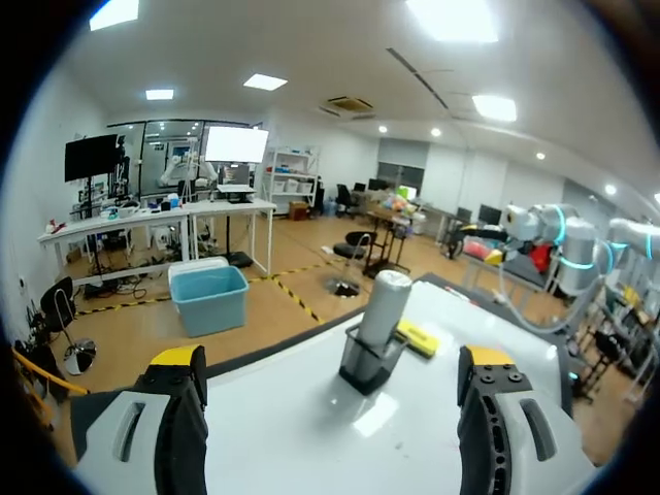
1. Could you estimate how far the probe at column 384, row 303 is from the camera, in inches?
10.0 in
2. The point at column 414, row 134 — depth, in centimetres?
431.9 cm
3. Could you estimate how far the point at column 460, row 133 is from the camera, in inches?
130.2 in
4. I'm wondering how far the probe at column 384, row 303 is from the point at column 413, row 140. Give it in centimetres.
565.1 cm
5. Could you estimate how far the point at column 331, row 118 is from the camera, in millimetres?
4537 mm
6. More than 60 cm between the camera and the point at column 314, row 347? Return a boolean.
false
